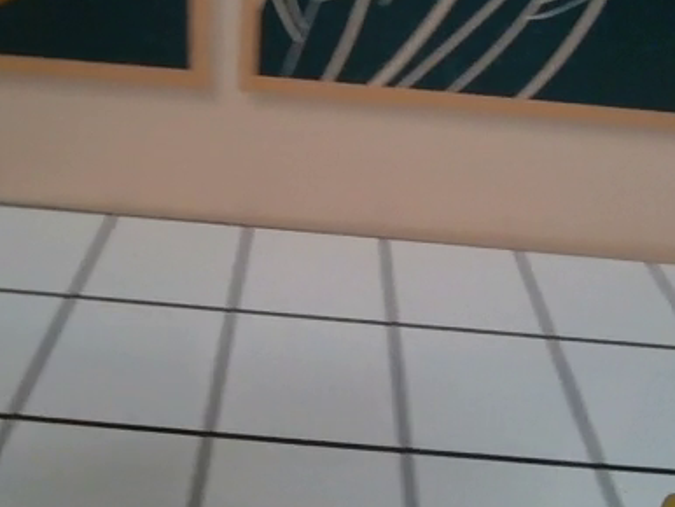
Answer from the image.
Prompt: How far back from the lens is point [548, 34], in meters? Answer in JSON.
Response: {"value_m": 0.442}

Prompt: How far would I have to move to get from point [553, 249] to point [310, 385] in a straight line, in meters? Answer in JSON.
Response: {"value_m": 0.243}

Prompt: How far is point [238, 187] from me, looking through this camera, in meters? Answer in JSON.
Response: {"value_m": 0.497}

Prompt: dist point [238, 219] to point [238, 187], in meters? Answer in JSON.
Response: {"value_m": 0.026}

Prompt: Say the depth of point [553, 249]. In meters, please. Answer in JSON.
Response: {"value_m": 0.528}

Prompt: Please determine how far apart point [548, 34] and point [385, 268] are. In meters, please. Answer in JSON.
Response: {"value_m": 0.182}

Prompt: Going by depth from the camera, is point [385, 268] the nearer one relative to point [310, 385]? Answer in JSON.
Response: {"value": false}

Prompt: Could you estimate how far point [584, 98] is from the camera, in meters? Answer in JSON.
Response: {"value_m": 0.465}

